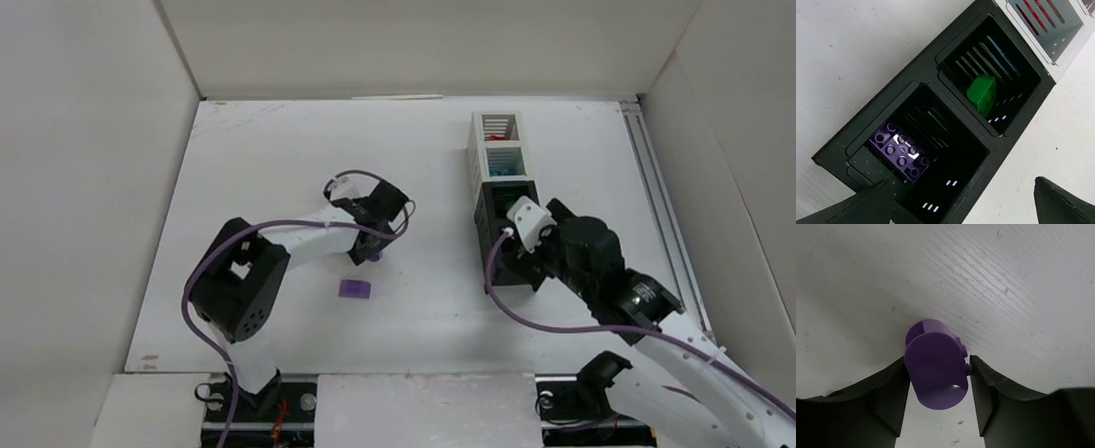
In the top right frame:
[INFO] fingertip approach offset of the purple lego at column 900, row 151: 88 mm
[INFO] end effector to the green lego at column 981, row 93 axial: 133 mm
[INFO] left or right from the gripper to the green lego at column 981, row 93: Right
